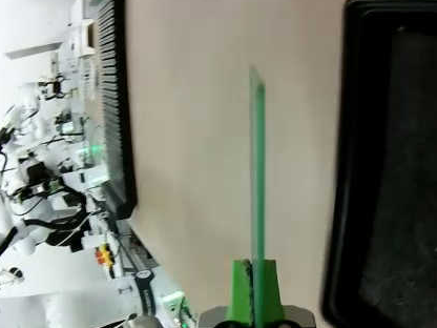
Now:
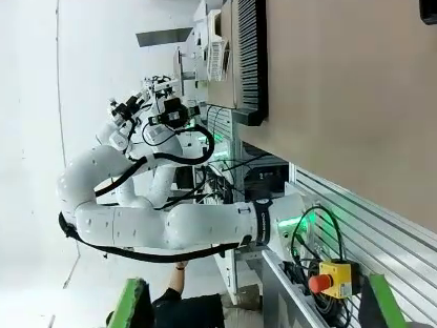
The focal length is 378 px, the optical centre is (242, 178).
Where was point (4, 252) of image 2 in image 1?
out of view
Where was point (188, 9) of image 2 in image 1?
[66, 0]
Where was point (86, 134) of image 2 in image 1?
out of view
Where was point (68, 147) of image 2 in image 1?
out of view
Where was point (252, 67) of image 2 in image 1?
[116, 148]
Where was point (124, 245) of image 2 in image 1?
out of view
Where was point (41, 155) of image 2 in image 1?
out of view
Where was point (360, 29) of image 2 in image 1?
[237, 204]
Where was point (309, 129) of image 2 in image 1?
[182, 260]
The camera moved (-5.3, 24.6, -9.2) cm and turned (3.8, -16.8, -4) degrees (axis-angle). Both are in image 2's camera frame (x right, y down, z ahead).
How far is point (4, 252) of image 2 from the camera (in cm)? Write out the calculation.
Same point in image 1: out of view, so can't triangulate
Depth ≈ 508.3 cm
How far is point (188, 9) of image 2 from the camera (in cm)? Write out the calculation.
Same point in image 1: (66, 0)
Lens distortion: too large to triangulate
Depth ≈ 505.4 cm
